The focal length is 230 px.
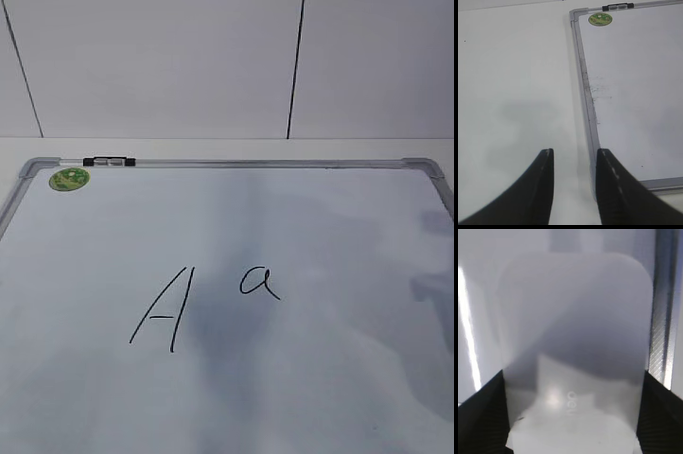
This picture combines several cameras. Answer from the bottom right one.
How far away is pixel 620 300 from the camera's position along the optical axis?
0.088 meters

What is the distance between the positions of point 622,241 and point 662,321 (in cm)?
6.7

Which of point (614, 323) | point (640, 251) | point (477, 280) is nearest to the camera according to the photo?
point (614, 323)

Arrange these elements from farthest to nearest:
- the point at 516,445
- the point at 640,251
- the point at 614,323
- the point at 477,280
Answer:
the point at 477,280, the point at 640,251, the point at 516,445, the point at 614,323

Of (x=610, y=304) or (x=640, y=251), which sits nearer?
(x=610, y=304)

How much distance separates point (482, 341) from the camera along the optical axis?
0.703ft

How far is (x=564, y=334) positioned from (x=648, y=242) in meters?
0.110

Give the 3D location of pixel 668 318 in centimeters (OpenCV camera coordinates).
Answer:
(7.5, -1.7, 17.5)

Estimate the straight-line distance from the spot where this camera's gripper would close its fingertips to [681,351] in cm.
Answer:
11.5

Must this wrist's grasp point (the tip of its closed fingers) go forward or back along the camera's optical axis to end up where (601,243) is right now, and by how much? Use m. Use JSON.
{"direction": "forward", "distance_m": 0.043}

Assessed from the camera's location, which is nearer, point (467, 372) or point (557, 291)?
point (557, 291)

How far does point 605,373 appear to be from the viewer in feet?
0.318

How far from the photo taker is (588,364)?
95 mm

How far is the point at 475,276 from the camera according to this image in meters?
0.192

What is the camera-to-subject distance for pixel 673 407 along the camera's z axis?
0.266ft

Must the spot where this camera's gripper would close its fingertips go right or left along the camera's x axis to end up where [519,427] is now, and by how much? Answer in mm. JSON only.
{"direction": "left", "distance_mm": 25}

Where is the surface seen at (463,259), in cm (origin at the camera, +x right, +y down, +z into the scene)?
(-8.7, -6.7, 18.8)

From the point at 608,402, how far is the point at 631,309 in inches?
1.65

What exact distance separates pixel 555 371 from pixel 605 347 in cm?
2.3

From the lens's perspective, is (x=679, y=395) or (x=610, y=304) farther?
(x=679, y=395)

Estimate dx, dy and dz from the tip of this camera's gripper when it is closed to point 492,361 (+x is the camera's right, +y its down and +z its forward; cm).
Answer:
(-7.5, -0.2, 9.9)

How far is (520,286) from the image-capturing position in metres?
0.088

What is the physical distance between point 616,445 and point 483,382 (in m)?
0.161

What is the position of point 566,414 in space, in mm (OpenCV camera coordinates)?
(-2, 32, 104)

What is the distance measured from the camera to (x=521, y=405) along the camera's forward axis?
0.341 ft

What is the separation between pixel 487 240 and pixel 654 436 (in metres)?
0.175

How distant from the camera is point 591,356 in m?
0.094
